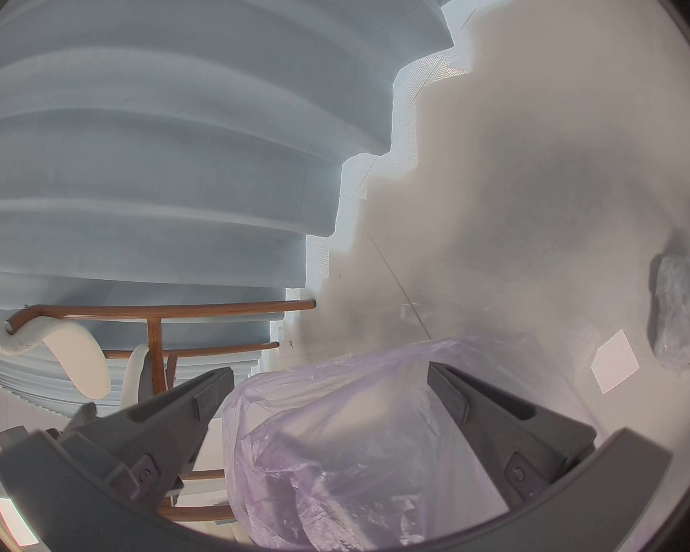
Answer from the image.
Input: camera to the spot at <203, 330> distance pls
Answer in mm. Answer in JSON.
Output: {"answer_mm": 640}
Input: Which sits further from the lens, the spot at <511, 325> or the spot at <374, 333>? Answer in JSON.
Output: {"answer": "spot at <374, 333>"}
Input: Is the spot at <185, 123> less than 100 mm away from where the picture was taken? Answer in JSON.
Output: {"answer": false}
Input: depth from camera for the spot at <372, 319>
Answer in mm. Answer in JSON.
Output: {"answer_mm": 391}
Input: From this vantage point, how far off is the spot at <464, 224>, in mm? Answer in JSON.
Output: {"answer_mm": 257}
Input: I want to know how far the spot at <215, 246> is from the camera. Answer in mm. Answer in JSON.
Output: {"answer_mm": 411}
